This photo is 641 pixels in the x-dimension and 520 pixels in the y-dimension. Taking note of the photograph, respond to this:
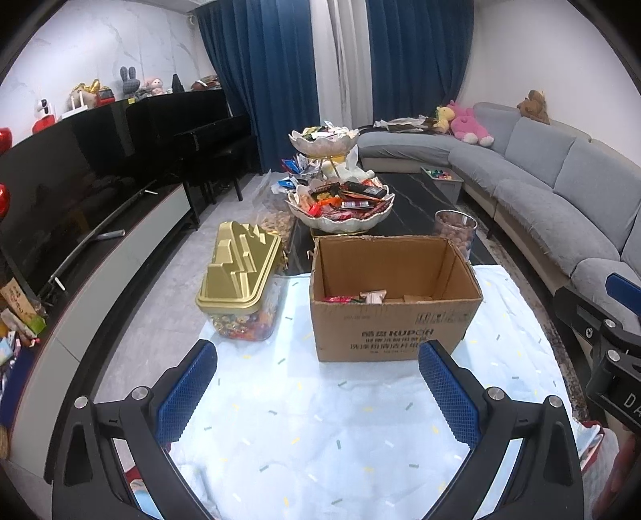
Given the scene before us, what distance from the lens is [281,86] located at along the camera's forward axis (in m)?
1.973

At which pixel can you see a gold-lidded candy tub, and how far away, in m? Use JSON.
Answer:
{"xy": [240, 280], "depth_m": 0.382}

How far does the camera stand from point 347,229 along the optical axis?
21.80 inches

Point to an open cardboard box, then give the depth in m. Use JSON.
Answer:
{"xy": [394, 320], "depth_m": 0.301}

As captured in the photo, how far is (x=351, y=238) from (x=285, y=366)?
0.240m

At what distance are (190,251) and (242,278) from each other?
1.325m

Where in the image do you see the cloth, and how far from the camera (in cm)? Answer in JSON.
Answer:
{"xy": [321, 420], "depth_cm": 31.3}

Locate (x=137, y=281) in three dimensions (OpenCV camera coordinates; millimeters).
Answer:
(-977, 52, 1076)

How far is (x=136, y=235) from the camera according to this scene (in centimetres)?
104.5

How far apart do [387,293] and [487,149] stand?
2168mm

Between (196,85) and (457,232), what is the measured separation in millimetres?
2649

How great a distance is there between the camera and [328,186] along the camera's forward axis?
2.244ft

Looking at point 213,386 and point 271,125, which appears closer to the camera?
point 213,386

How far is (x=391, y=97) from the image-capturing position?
2030 mm

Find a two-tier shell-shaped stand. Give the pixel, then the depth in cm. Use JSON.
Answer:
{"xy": [340, 208], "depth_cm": 57.3}

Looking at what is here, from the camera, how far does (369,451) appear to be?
0.269m

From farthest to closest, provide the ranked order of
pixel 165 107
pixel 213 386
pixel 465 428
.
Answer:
pixel 165 107 > pixel 213 386 > pixel 465 428

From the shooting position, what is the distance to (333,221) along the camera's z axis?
58.2cm

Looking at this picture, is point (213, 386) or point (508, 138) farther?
point (508, 138)

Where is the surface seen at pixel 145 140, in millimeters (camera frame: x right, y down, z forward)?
(-1209, -922, 1230)

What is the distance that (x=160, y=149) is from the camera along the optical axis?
4.324ft
